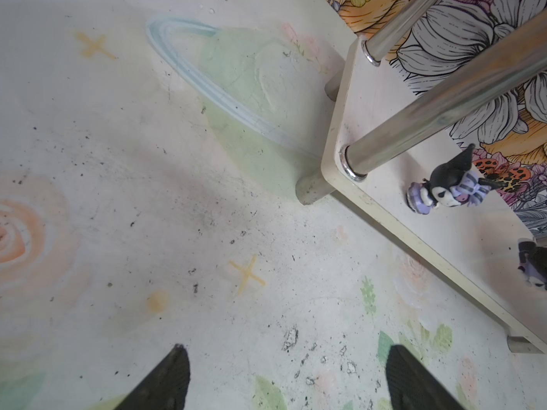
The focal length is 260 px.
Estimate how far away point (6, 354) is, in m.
0.120
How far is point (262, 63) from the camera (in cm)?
28.1
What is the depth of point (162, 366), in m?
0.080
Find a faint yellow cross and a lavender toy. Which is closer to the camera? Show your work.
Faint yellow cross: pixel (94, 47), depth: about 18.3 cm
Lavender toy: pixel (453, 186), depth: about 20.3 cm
Compare the depths: 18.3 < 20.3
Closer: faint yellow cross
